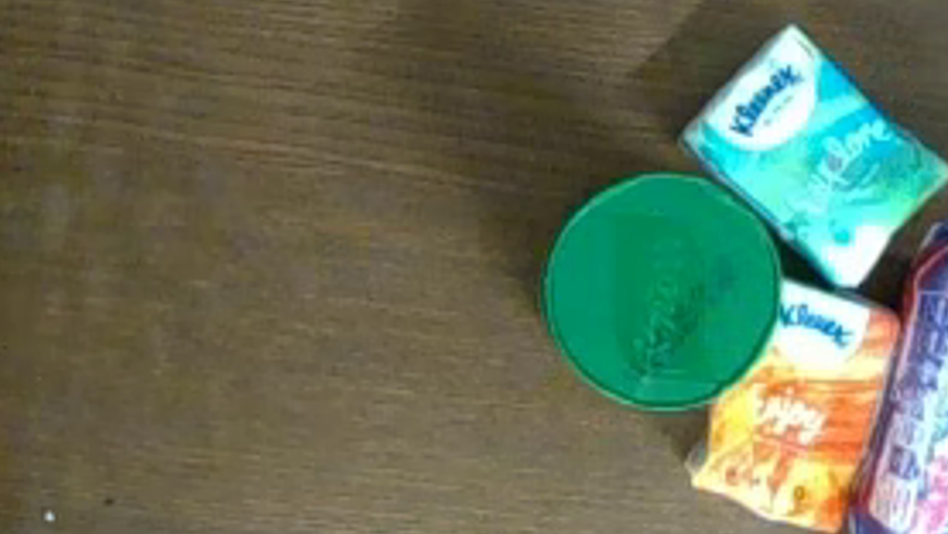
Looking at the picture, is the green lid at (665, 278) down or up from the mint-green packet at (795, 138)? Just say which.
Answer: Down.
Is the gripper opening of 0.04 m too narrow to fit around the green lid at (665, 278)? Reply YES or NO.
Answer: YES.
